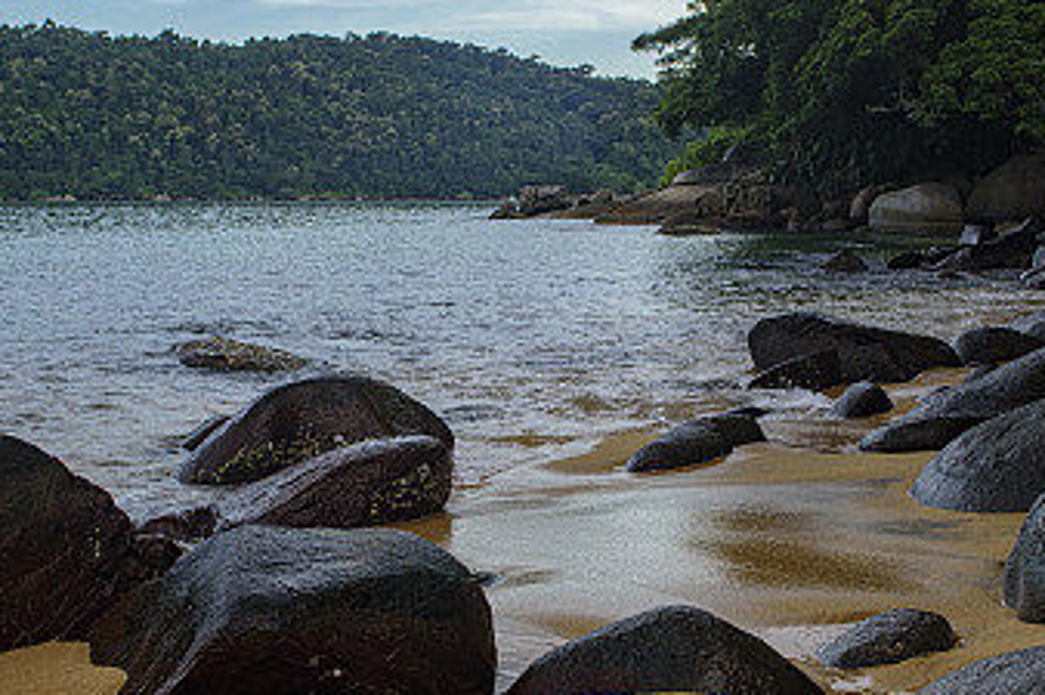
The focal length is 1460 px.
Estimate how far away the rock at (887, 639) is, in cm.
414.8
